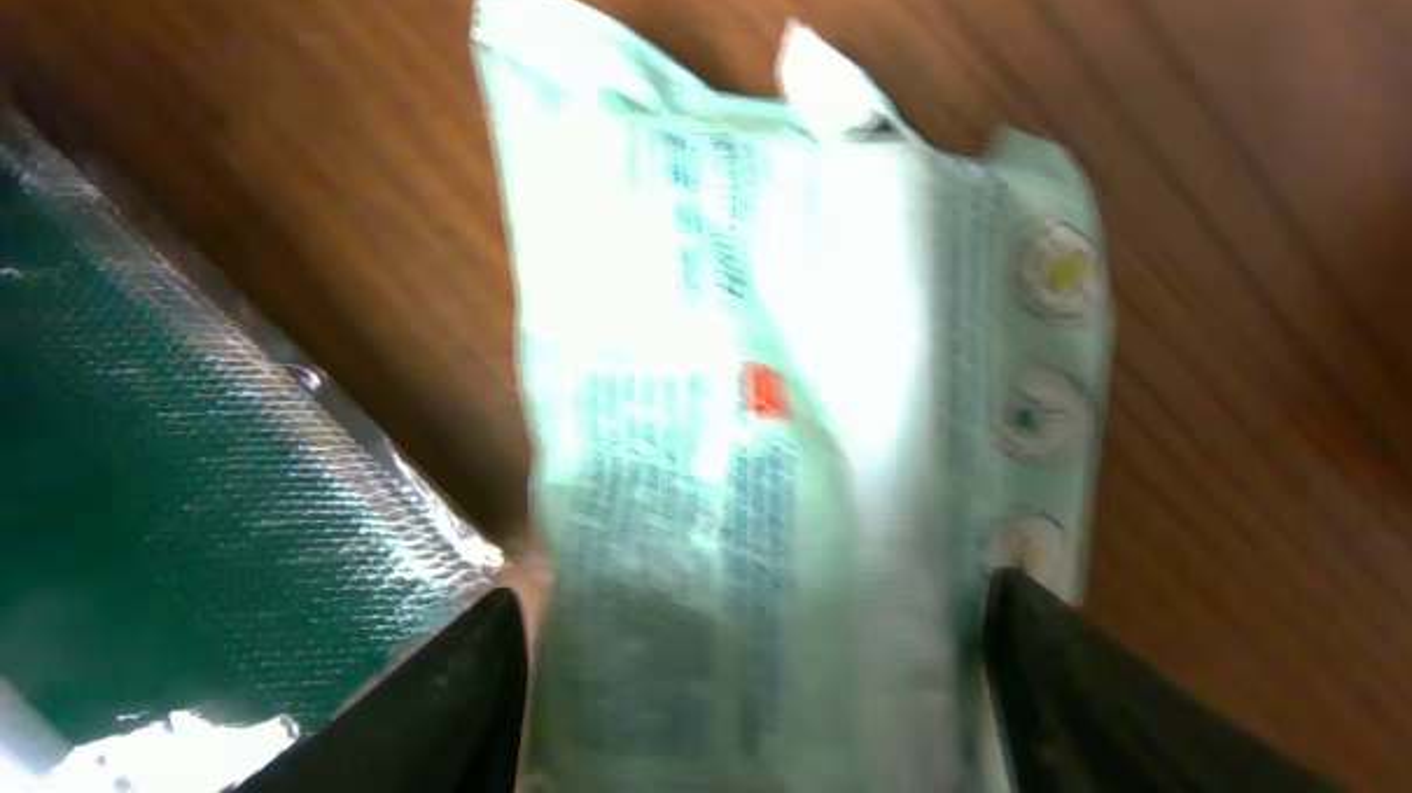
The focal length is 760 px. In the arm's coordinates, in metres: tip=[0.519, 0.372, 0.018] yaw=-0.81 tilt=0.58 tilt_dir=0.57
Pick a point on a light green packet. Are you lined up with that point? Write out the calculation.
Light green packet: at (818, 304)
Where the gripper would land: (738, 647)
Gap right in the image ≈ 0.007 m
Gap up in the image ≈ 0.040 m
Image right, in the arm's axes = (cos(yaw), sin(yaw)) = (cos(-0.81), sin(-0.81)) = (0.689, -0.724)
Image up, in the arm's axes = (-sin(yaw), cos(yaw)) = (0.724, 0.689)
Move = gap right × image right + gap up × image up = 0.007 × (0.689, -0.724) + 0.040 × (0.724, 0.689) = (0.034, 0.022) m
Goal = tip + move = (0.519, 0.372) + (0.034, 0.022) = (0.553, 0.394) m
Distance to move = √(0.034² + 0.022²) = 0.040 m
Lined up (within 0.02 m)? 0.040 ≥ 0.02, so no
